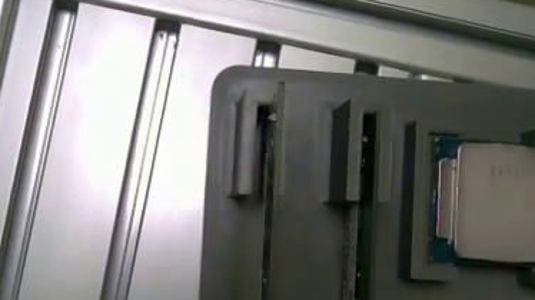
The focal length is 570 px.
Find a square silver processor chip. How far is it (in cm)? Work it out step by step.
Location: (504, 193)
Edge pixels: (502, 145), (502, 262)
Span in pixels = 262 - 145 = 117 px
Actual span ~ 4.1 cm
Depth = focal length * actual span / span in pixels = 570 * 4.1 / 117 = 20.0 cm
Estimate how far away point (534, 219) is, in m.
0.198
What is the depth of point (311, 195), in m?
0.207
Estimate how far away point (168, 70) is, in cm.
21.7
